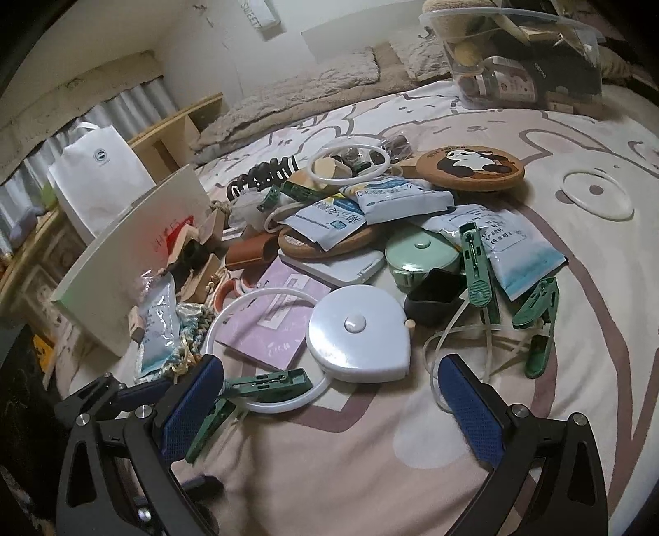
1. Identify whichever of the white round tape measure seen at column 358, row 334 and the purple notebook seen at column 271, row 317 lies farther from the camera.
The purple notebook is the farther one.
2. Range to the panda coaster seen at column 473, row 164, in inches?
Around 6.5in.
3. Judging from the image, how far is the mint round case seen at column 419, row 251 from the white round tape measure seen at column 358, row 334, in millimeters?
That's roughly 65mm.
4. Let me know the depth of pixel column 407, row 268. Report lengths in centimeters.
14.0cm, roughly.
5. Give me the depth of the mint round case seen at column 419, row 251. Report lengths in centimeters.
Approximately 14.4cm.
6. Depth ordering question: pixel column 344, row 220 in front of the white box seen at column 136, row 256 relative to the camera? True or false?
true
